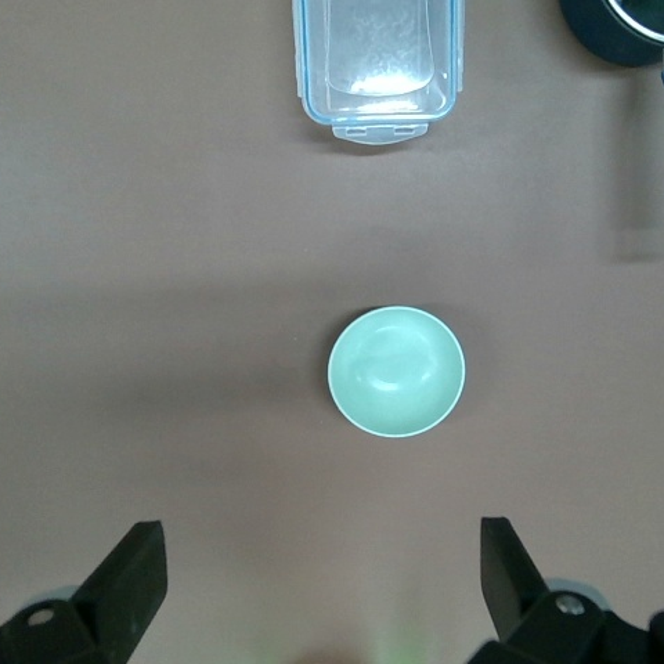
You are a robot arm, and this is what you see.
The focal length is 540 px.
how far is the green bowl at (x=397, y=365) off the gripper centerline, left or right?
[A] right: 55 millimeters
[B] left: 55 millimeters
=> [A]
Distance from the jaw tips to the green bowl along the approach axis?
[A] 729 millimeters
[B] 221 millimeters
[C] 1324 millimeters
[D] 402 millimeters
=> [D]
